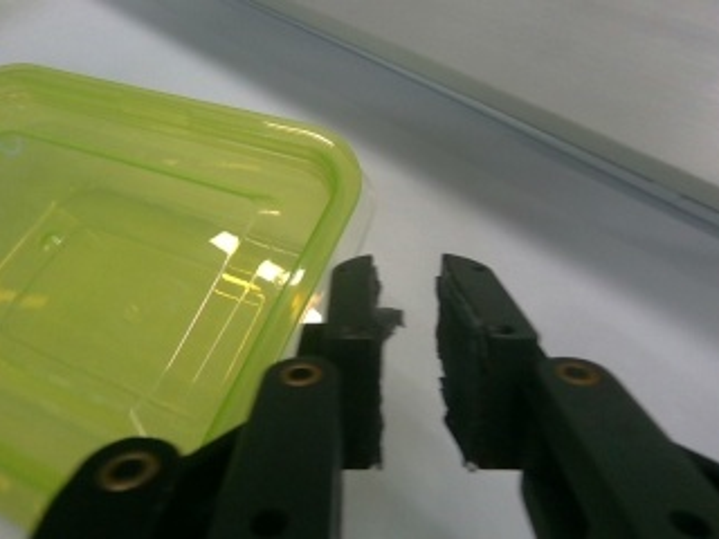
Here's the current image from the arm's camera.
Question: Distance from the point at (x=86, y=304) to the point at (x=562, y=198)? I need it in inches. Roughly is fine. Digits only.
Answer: 7

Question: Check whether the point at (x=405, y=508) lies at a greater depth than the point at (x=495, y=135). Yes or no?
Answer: no

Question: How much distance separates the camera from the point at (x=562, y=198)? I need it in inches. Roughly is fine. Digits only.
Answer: 7

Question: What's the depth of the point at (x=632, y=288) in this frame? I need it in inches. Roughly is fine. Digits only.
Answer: 6

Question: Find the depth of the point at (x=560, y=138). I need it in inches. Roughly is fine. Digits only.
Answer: 7

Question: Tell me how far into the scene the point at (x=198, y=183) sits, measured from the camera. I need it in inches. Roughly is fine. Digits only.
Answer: 8

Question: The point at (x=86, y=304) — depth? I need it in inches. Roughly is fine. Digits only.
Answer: 7

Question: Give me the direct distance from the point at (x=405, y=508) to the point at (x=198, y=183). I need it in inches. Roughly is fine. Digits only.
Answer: 6

